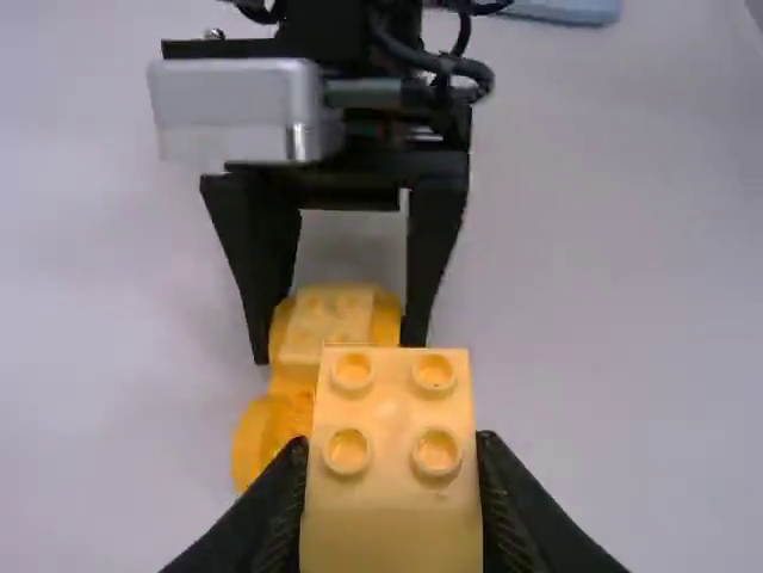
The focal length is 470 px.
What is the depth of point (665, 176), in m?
0.301
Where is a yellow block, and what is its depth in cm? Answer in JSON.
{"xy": [394, 521], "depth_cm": 8.0}
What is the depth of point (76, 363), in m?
0.216
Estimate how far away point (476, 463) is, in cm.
8.5
